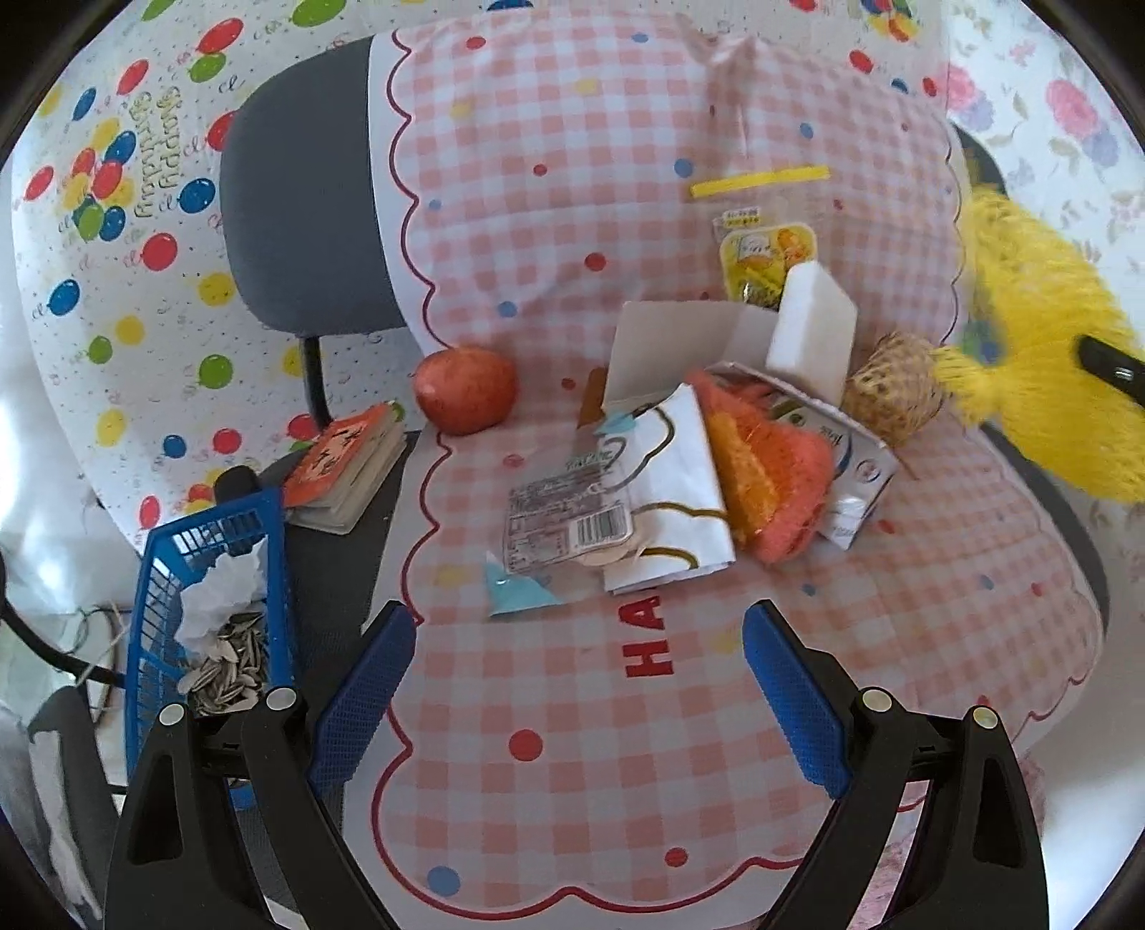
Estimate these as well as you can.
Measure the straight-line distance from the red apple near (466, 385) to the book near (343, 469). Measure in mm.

109 millimeters

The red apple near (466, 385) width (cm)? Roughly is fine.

8 centimeters

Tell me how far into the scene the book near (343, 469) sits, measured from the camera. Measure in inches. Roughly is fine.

10 inches

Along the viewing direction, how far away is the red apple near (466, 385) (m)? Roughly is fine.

0.32 meters

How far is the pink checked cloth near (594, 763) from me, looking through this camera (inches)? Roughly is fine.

6 inches

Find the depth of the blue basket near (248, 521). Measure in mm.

205 millimeters

